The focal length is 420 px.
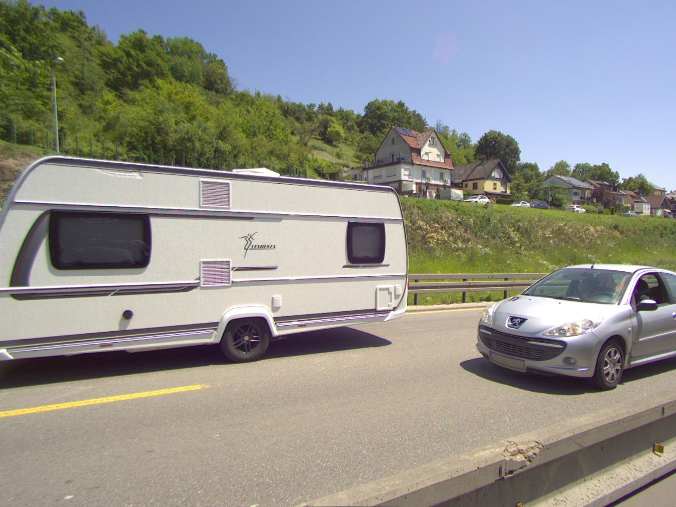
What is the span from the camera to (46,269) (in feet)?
16.8

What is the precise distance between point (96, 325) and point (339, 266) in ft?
10.7

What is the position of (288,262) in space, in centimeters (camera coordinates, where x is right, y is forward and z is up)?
(-72, 606, -12)

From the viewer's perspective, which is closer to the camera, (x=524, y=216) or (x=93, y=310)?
(x=93, y=310)

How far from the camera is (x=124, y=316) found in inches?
197

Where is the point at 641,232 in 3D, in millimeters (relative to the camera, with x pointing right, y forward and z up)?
(42098, 56473, 2858)

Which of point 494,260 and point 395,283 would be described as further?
point 494,260

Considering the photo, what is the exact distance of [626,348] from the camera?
196 inches

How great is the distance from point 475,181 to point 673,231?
31.5 meters

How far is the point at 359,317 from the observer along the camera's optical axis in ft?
21.8

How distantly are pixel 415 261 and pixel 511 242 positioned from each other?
29.1m

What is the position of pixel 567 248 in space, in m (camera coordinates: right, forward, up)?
(19.30, 34.39, 0.41)

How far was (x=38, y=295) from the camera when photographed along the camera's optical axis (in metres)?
5.48

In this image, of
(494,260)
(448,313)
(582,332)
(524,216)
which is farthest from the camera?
(524,216)

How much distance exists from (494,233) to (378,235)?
2954cm

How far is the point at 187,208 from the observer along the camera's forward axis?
5345mm

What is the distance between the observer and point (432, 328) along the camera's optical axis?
27.3 ft

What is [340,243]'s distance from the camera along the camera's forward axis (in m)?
6.42

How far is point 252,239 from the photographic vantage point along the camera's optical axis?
5770 millimetres

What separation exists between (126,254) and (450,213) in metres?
30.2

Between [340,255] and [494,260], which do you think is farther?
[494,260]

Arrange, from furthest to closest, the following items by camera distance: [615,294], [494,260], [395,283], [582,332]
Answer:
[494,260], [395,283], [615,294], [582,332]

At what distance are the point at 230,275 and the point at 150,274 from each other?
0.98m
